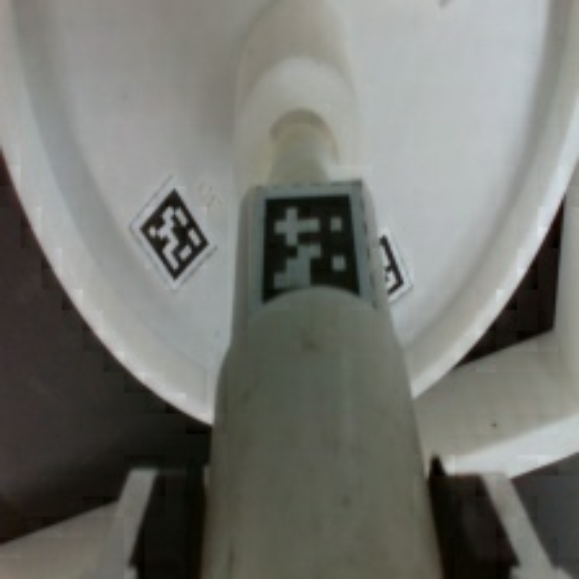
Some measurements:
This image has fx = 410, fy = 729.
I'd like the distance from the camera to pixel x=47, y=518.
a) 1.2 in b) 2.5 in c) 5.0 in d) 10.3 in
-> d) 10.3 in
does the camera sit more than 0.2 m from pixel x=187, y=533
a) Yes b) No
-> b) No
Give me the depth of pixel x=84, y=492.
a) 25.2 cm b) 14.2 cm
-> a) 25.2 cm
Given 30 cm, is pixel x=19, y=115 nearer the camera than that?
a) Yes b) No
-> a) Yes
